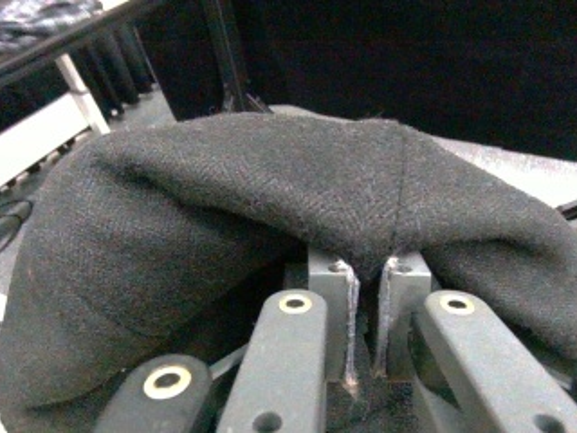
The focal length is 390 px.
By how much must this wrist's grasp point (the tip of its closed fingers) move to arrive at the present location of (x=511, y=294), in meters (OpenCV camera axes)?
(0.032, 0.010, -0.027)

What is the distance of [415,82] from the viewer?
4.488ft

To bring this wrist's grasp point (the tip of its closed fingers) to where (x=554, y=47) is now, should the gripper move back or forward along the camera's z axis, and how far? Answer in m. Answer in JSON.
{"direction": "forward", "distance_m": 0.954}

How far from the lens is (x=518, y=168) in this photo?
130.5cm

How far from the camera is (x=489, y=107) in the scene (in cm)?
128.8

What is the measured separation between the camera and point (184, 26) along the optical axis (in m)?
1.459

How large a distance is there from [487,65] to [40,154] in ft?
5.479

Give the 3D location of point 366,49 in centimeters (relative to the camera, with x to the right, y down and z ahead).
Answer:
(28.1, -59.4, 137.4)

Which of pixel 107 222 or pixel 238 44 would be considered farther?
pixel 238 44

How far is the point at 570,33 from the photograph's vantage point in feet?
3.355

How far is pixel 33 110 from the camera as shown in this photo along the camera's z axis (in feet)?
5.468

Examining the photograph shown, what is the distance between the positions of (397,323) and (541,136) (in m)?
1.472

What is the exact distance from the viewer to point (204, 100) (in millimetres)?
1685

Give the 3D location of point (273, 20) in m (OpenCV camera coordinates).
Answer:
(-0.055, -0.734, 1.471)

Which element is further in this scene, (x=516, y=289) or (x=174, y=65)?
(x=174, y=65)

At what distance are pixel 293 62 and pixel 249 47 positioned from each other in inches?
7.68

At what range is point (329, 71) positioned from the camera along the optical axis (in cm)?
151.1

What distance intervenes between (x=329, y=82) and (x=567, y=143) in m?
0.878

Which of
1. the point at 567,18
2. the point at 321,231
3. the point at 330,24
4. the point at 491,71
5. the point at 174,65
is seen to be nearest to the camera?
the point at 321,231

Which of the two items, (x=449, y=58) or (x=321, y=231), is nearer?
(x=321, y=231)

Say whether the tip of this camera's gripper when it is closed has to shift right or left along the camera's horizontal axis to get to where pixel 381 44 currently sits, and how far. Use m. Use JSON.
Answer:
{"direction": "right", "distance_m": 0.306}

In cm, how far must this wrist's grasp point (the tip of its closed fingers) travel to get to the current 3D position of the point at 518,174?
143.1

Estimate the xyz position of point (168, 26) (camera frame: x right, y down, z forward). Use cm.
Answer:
(-43.9, -70.2, 147.4)

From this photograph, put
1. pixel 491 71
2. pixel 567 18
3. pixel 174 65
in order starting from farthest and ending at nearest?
1. pixel 174 65
2. pixel 491 71
3. pixel 567 18

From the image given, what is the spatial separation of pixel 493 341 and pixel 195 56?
165.8 cm

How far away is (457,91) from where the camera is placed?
4.310ft
